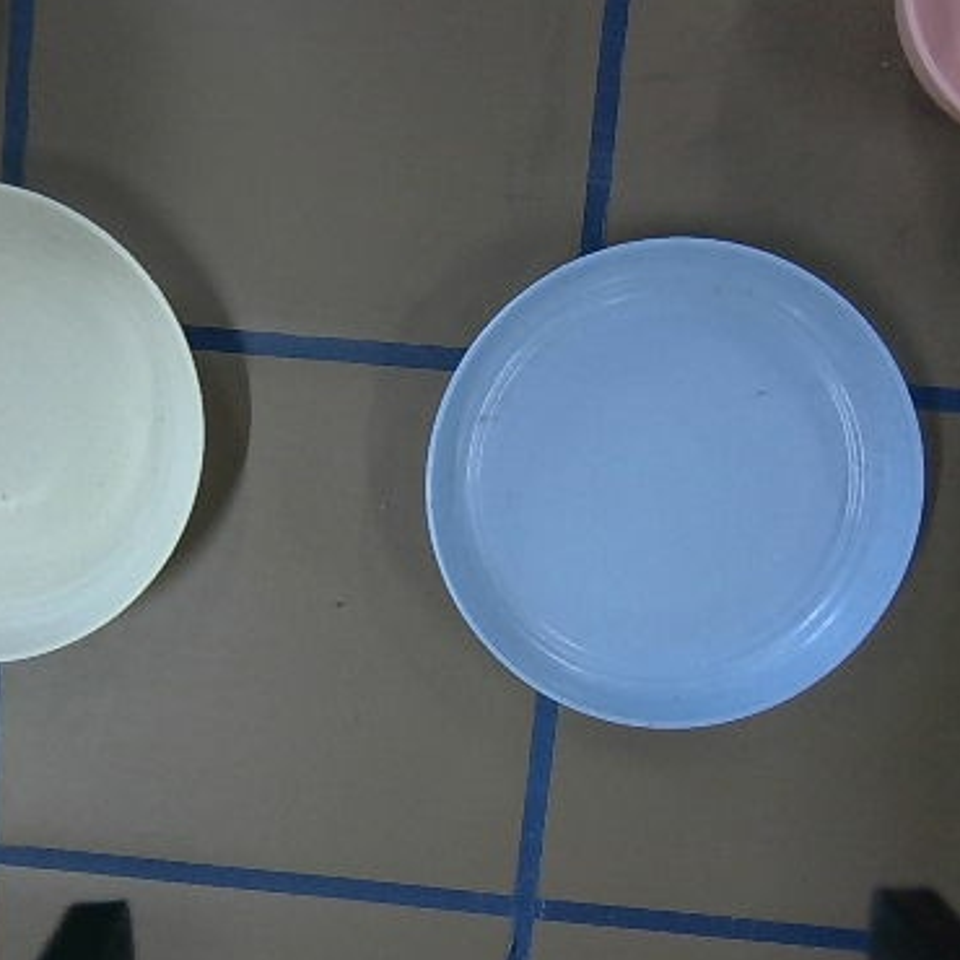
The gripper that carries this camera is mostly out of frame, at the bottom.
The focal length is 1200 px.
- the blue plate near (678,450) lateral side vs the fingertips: right
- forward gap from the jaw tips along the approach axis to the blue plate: 353 millimetres
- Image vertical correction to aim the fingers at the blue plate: up
